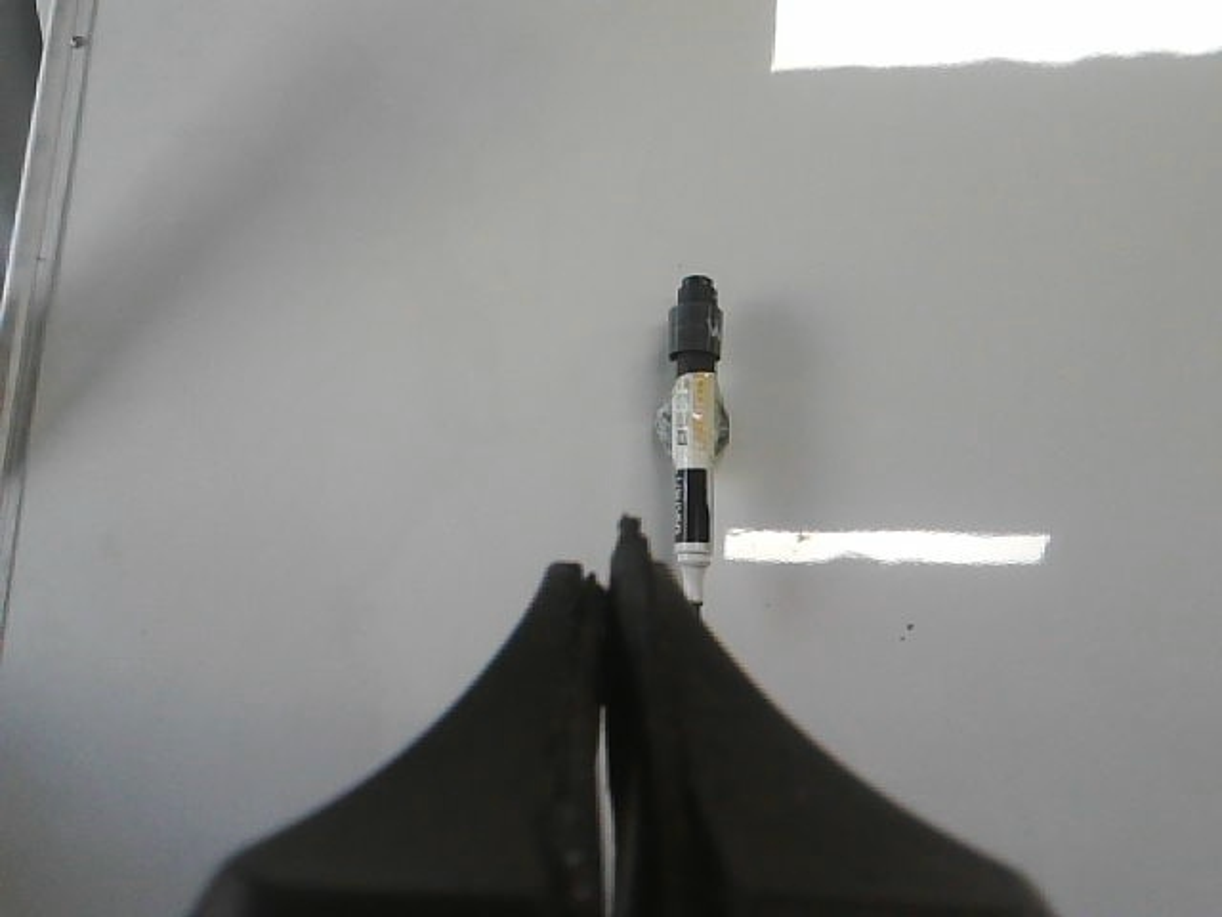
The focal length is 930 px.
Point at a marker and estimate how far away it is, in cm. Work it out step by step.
Pixel: (697, 415)
Edge pixels: (695, 276), (701, 604)
Size in pixels = √((701 − 695)² + (604 − 276)²) = 328 px
True size ≈ 12.9 cm
Distance = focal length × true size ÷ size in pixels = 930 × 12.9 ÷ 328 = 36.6 cm
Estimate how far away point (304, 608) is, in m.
0.376
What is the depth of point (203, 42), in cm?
43.9
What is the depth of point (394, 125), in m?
0.426
